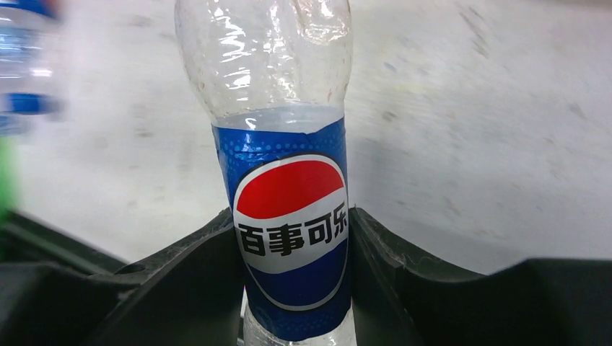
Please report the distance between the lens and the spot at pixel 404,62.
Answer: Somewhere near 0.195 m.
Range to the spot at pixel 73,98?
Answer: Looks like 0.321 m.
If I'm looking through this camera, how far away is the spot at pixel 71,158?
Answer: Close to 0.328 m.
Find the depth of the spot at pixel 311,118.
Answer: Its depth is about 0.100 m.
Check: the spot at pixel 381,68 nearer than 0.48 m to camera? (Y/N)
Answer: Y
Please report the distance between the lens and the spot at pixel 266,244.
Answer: Estimated at 0.100 m.
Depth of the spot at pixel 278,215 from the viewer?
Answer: 0.098 m or so.
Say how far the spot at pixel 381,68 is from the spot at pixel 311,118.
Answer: That's roughly 0.122 m.
